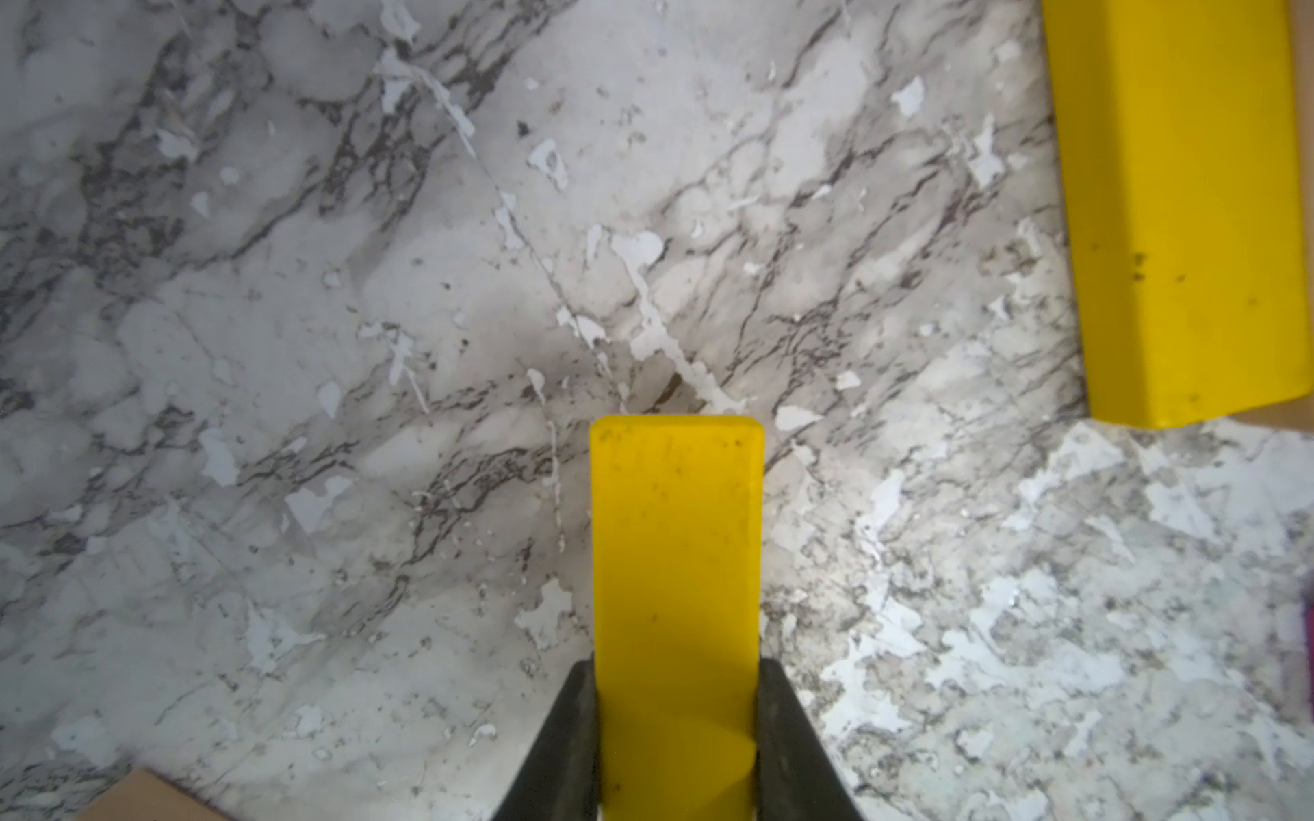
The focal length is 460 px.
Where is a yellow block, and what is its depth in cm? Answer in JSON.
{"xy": [677, 468], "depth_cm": 7.4}
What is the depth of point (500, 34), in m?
0.095
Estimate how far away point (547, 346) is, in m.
0.103
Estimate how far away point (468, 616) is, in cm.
11.1
